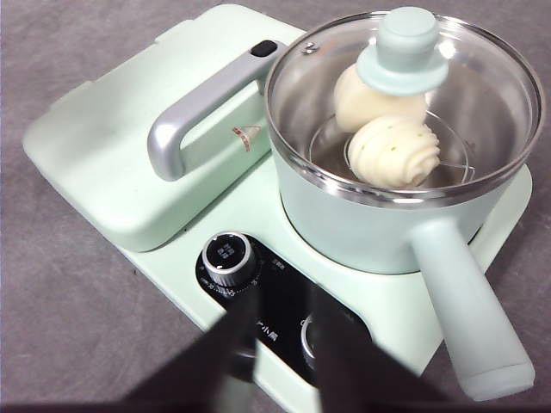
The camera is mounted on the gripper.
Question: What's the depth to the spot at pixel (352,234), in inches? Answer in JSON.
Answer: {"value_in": 9.0}

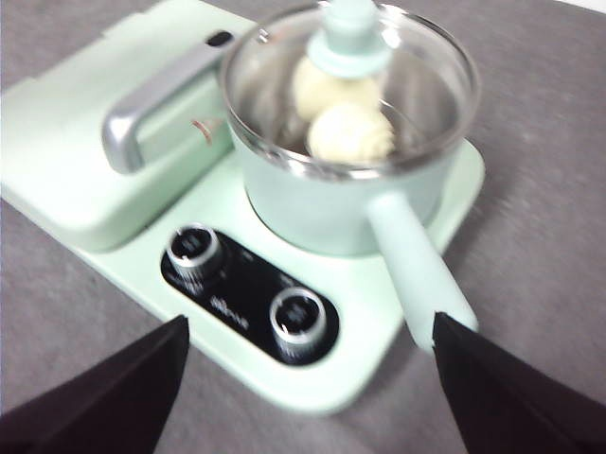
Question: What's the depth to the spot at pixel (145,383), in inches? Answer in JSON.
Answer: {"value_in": 3.8}

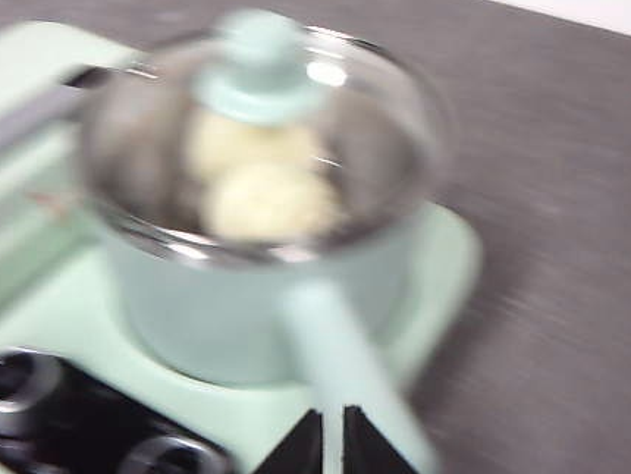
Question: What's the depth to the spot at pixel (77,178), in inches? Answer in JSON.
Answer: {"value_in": 10.5}

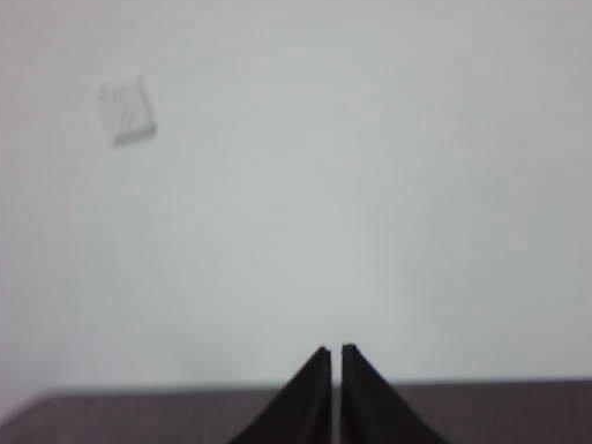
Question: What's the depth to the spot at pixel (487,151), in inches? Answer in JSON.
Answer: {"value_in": 27.1}

